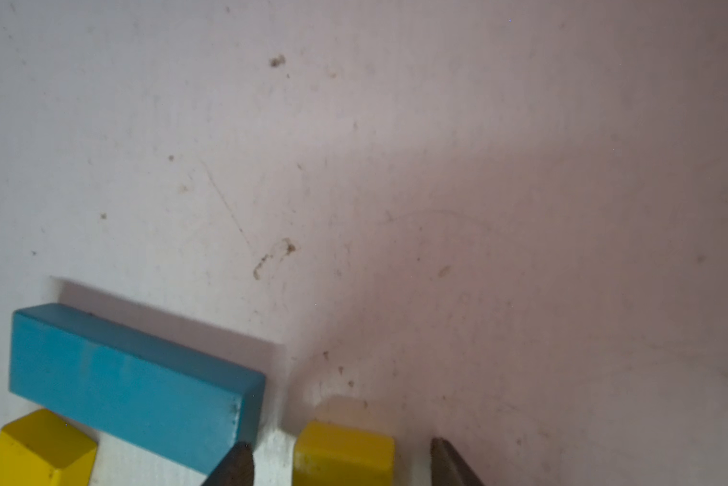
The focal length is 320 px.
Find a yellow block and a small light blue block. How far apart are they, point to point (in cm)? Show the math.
Yellow block: pixel (45, 454), depth ~ 11.8 cm
Small light blue block: pixel (154, 392), depth ~ 10.1 cm
Offset across the image ~ 5.7 cm
Depth offset = 11.8 - 10.1 = 1.7 cm
Straight-line distance = sqrt(offset across the image**2 + depth offset**2) = sqrt(5.7**2 + 1.7**2) = 5.9 cm
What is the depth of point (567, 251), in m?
0.09
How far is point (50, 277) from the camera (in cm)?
12.3
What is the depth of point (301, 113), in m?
0.10
